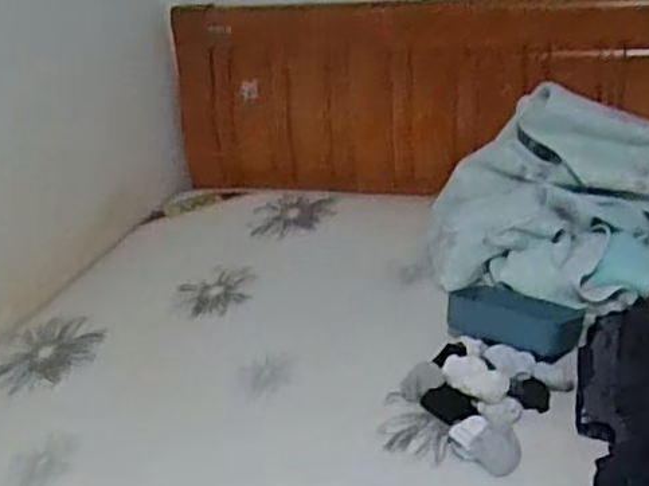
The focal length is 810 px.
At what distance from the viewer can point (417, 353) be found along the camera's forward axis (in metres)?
1.605

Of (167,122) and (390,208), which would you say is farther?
(167,122)

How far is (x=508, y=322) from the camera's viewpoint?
5.388 feet

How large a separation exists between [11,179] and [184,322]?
1.662 ft

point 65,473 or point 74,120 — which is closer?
point 65,473

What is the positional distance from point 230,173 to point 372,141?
0.462 m

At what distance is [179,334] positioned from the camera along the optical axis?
1.801 m

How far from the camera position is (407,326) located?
5.504 ft

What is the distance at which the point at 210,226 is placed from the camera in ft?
7.327

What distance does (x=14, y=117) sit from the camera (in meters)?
1.838

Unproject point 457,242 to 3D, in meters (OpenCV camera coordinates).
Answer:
(0.297, -0.001, 1.796)

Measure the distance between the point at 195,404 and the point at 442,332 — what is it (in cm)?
51.4

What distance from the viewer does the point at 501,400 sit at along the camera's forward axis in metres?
1.452

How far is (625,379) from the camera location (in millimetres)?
1373

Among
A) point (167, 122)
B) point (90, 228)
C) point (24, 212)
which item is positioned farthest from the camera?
point (167, 122)

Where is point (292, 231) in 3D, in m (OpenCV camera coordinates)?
(-0.084, -0.030, 2.129)

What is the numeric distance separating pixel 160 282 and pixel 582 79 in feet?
3.819

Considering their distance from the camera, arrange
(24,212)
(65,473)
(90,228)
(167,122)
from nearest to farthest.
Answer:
1. (65,473)
2. (24,212)
3. (90,228)
4. (167,122)

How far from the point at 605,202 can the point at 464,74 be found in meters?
0.521

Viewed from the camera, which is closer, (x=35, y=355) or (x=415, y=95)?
(x=35, y=355)

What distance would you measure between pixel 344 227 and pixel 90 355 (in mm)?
705

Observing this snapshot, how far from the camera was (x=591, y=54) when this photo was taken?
199.2 centimetres

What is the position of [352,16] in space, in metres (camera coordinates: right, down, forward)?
(0.074, -0.595, 2.127)
